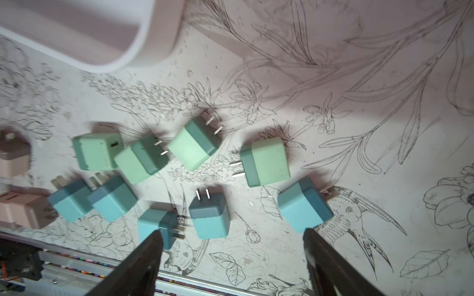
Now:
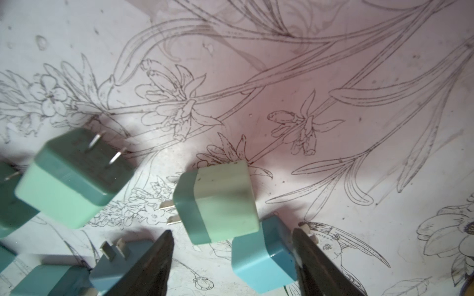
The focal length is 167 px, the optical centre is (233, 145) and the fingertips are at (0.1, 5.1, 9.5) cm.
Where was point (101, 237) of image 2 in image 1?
[191, 189]
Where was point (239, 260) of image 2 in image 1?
[284, 203]
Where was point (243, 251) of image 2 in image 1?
[287, 198]
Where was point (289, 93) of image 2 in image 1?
[315, 95]
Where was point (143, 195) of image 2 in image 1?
[222, 160]
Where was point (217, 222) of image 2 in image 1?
[264, 170]
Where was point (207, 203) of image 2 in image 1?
[259, 155]
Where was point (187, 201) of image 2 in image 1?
[248, 155]
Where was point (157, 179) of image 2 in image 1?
[233, 148]
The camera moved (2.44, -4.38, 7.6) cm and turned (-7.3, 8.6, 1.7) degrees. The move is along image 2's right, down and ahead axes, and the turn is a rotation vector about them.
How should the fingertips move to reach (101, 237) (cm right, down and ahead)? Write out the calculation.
Match in image 1: (191, 189)
Lens distortion: small
Corrected for the turn = (191, 189) rotated by (7.3, -8.6, -1.7) degrees = (166, 170)
Parallax in y = 170 − 237 = -67 px
Pixels from centre = 170 − 145 = 25 px
Depth = (focal length × move down − pixels from centre × move ahead) ÷ parallax = (167 × (-4.38) − 25 × 7.6) ÷ (-67) = (-731.46 − 190) ÷ (-67) = -921.46 ÷ (-67) = 13.8 cm
Right of the camera ≈ -11.0 cm
Down from the camera ≈ 7.2 cm
From the fingertips = (right, down, depth) − fingertips = (-11.0, 7.2, 13.8) − (0.1, 5.1, 9.5) = (-11.1, 2.1, 4.3) cm
Would closing now pinch that exact spot? no
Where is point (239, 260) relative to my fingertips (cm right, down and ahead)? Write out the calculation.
Match in image 1: (284, 203)
Lens distortion: small
Corrected for the turn = (284, 203) rotated by (7.3, -8.6, -1.7) degrees = (258, 177)
Parallax in y = 177 − 260 = -83 px
Pixels from centre = 177 − 145 = 32 px
Depth = (focal length × move down − pixels from centre × move ahead) ÷ parallax = (167 × (-4.38) − 32 × 7.6) ÷ (-83) = (-731.46 − 243.2) ÷ (-83) = -974.66 ÷ (-83) = 11.7 cm
Right of the camera ≈ 0.4 cm
Down from the camera ≈ 7.6 cm
From the fingertips = (right, down, depth) − fingertips = (0.4, 7.6, 11.7) − (0.1, 5.1, 9.5) = (0.3, 2.5, 2.2) cm
Would closing now pinch that exact spot? no
